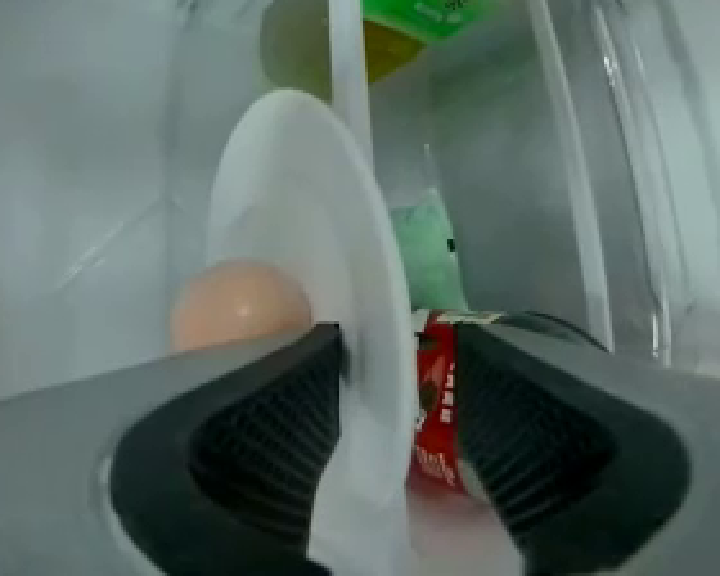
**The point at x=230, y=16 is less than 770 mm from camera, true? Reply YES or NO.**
YES

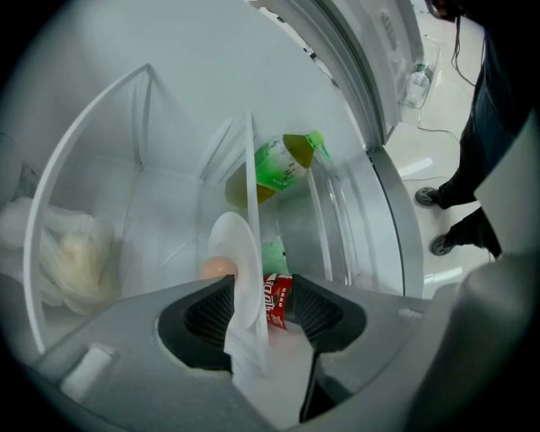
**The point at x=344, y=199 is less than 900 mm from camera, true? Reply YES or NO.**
YES

